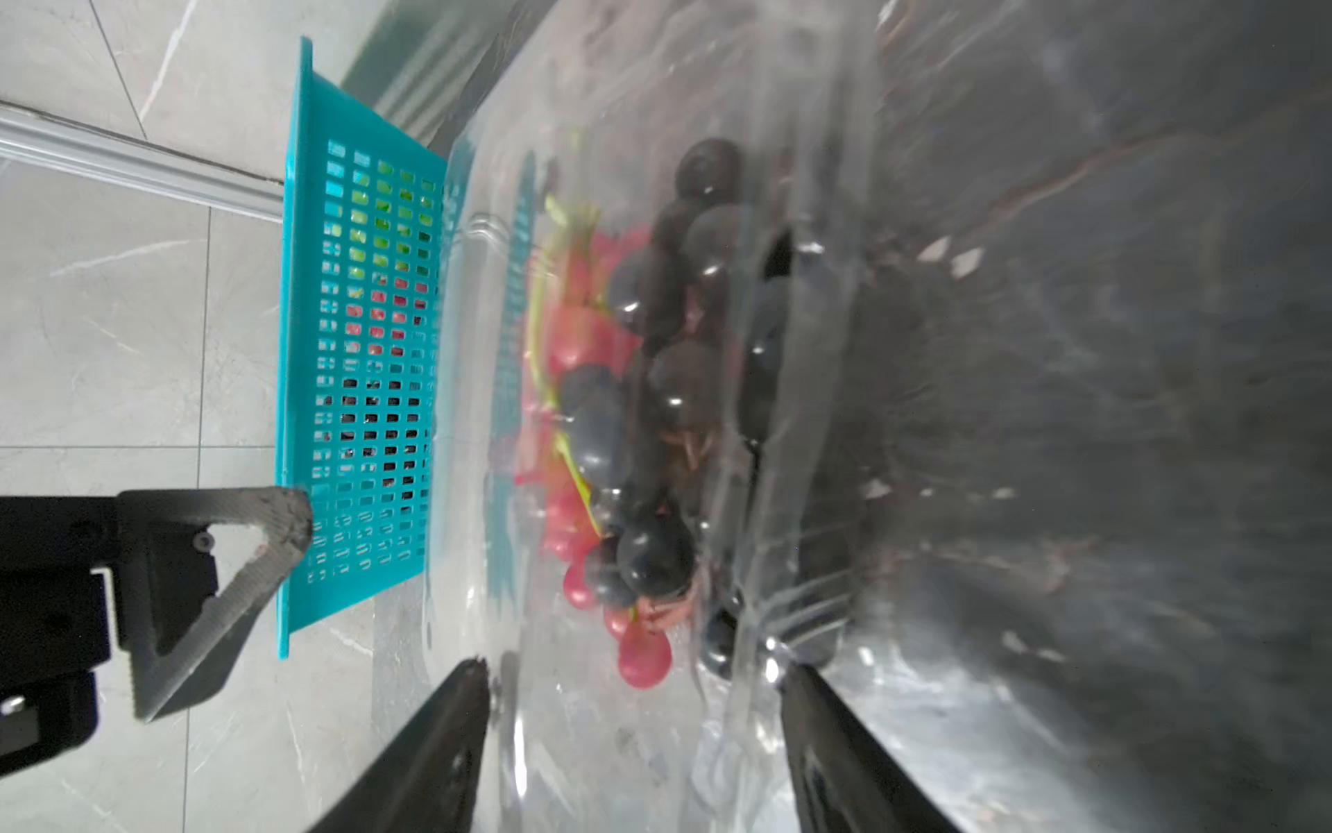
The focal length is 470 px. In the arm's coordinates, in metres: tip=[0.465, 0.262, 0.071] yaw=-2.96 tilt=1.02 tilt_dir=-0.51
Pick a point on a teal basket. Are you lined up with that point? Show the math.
Teal basket: pixel (359, 217)
Spot straight below the gripper: (800, 628)
Gap right in the picture ≈ -0.244 m
Gap up in the picture ≈ 0.182 m
Picture right, in the arm's axes = (cos(yaw), sin(yaw)) = (cos(-2.96), sin(-2.96)) = (-0.984, -0.181)
Picture up, in the arm's axes = (-sin(yaw), cos(yaw)) = (0.181, -0.984)
Move = gap right × picture right + gap up × picture up = -0.244 × (-0.984, -0.181) + 0.182 × (0.181, -0.984) = (0.273, -0.135) m
Goal = tip + move = (0.465, 0.262) + (0.273, -0.135) = (0.738, 0.127) m
Distance to move = √(0.273² + (-0.135)²) = 0.305 m
Lined up (within 0.02 m)? 0.305 ≥ 0.02, so no
